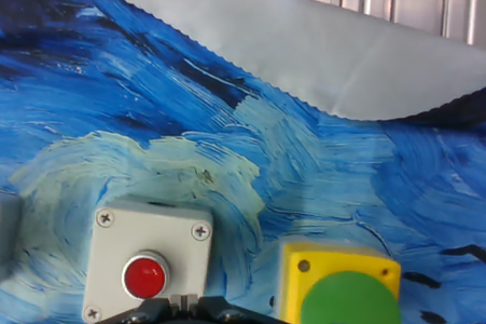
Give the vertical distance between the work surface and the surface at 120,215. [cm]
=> 8.1
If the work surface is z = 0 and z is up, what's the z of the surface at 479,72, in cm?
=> 1.5
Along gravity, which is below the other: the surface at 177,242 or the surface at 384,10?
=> surface at 384,10
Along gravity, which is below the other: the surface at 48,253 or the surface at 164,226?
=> surface at 48,253
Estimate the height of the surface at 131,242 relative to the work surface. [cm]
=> 8.2
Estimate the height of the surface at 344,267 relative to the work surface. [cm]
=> 6.7
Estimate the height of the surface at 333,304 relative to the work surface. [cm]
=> 8.3
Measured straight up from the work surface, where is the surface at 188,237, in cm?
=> 8.1
